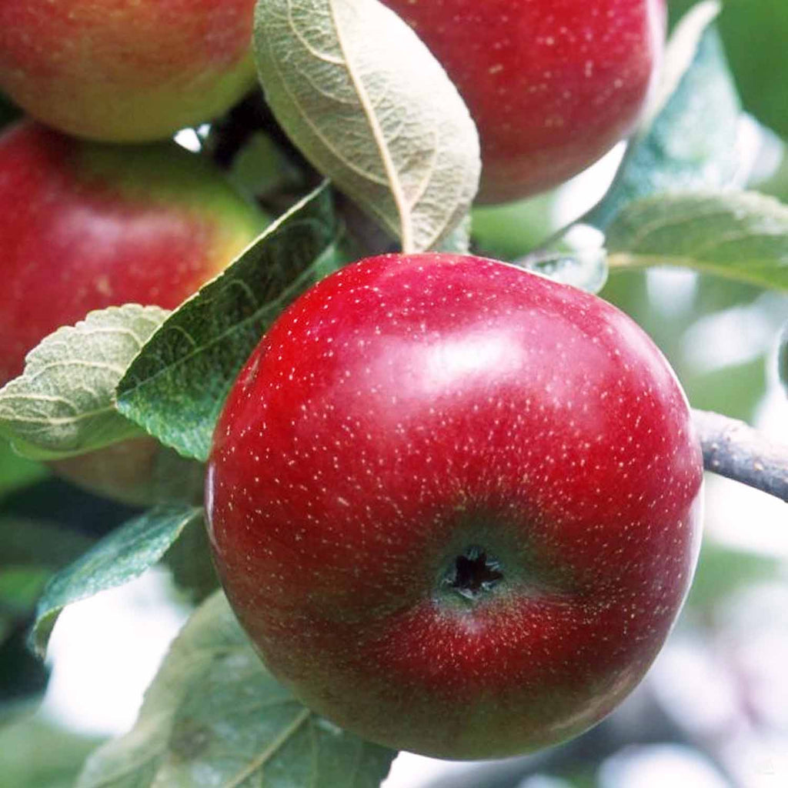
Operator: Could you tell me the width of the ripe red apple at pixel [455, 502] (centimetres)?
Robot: 7.5
